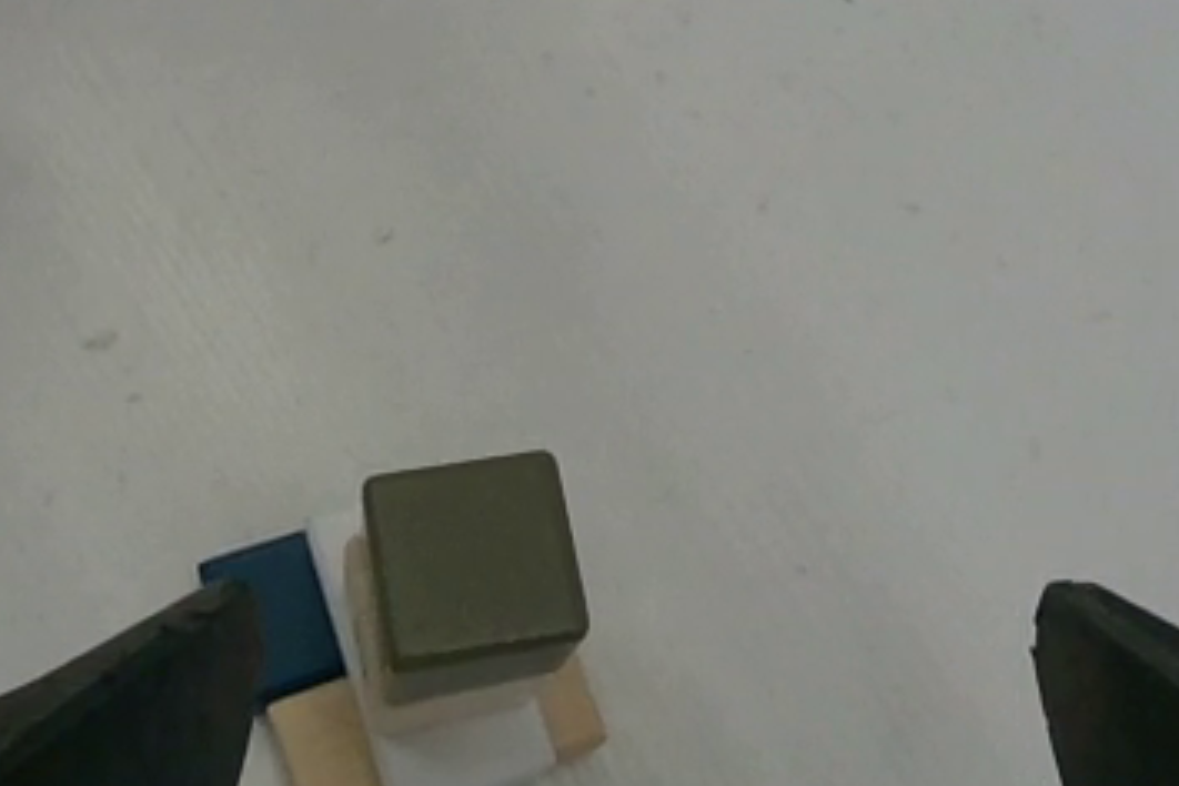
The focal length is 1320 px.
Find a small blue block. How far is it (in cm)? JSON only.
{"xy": [301, 654], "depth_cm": 24.6}
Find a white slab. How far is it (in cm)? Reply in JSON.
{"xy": [441, 771], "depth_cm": 23.0}
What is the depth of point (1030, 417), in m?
0.32
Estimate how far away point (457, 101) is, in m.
0.32
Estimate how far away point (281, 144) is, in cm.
30.0
